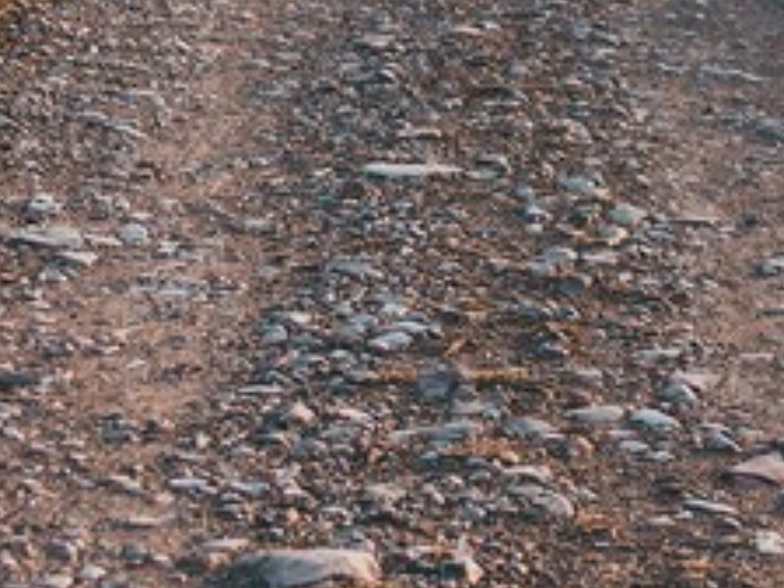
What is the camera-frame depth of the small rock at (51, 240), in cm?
639.8
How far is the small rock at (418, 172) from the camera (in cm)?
719.3
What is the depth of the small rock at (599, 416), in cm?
519.9
